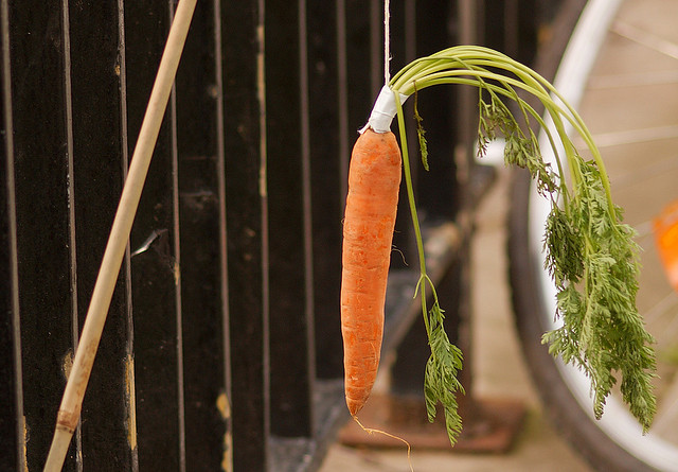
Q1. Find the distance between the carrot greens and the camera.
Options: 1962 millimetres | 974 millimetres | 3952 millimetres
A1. 974 millimetres

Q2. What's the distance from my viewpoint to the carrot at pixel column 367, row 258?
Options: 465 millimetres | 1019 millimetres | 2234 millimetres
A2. 1019 millimetres

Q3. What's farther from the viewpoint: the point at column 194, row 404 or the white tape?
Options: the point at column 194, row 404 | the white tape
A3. the point at column 194, row 404

